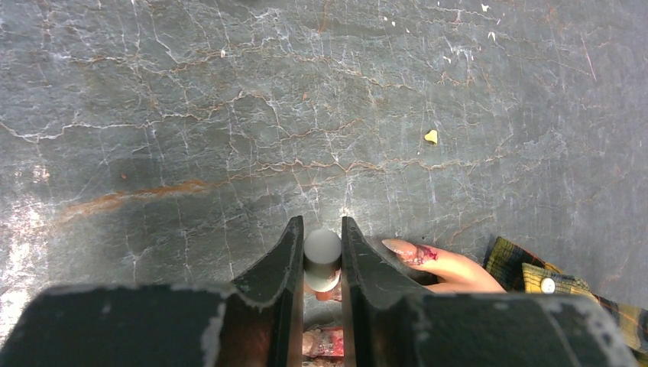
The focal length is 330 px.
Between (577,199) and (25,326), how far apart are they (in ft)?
1.570

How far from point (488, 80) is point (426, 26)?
85 mm

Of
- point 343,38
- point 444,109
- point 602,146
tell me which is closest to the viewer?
point 343,38

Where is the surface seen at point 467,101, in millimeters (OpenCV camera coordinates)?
(111, -67, 266)

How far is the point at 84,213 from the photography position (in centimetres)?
12.7

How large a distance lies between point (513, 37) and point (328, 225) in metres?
0.267

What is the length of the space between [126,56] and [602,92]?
1.789 ft

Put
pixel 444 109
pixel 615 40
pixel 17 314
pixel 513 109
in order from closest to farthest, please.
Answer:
pixel 17 314 < pixel 444 109 < pixel 513 109 < pixel 615 40

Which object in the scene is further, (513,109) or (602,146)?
(602,146)

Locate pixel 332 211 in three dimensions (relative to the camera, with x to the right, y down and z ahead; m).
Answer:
(0.002, 0.016, 0.191)

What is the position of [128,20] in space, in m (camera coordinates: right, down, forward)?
(-0.084, -0.068, 0.136)

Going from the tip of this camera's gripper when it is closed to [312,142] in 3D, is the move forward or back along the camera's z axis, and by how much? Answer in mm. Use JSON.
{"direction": "forward", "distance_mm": 35}

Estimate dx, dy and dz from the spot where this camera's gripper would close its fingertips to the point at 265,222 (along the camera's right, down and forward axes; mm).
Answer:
(-31, 1, 19)

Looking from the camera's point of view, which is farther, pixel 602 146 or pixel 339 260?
pixel 602 146

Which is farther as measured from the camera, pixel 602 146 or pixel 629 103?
pixel 629 103

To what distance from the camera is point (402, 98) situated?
0.225 meters

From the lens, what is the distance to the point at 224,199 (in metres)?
0.157

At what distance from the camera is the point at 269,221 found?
0.170 meters

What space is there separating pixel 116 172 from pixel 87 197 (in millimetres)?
14

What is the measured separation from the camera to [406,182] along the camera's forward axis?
225mm

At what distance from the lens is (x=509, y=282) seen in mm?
268

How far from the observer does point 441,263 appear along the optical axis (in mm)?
212

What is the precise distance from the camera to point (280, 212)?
17.3cm

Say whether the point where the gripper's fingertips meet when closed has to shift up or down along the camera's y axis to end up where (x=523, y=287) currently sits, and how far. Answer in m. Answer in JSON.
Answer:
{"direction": "down", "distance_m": 0.060}

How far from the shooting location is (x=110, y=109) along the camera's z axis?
0.132 m

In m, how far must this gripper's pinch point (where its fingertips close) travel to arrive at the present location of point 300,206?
0.034
